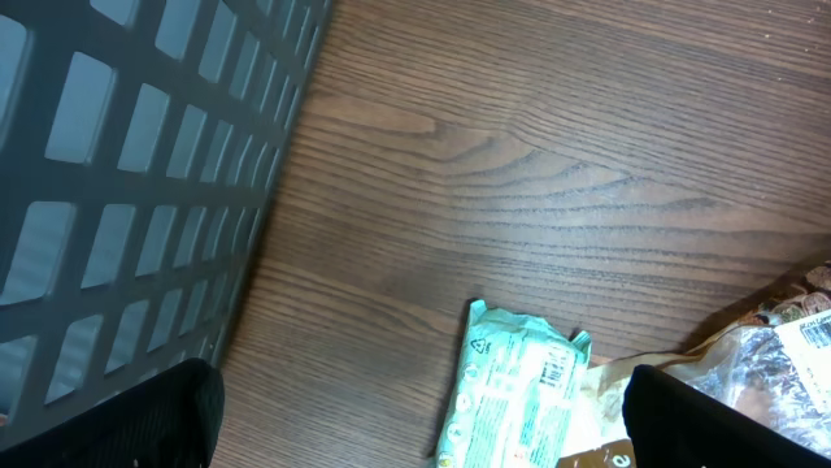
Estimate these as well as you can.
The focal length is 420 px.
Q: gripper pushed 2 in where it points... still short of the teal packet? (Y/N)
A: Y
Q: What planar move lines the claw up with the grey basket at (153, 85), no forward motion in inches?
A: 3.1 in to the left; 2.3 in up
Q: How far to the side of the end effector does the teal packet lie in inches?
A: 2.6 in to the right
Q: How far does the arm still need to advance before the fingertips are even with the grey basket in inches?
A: 2.4 in
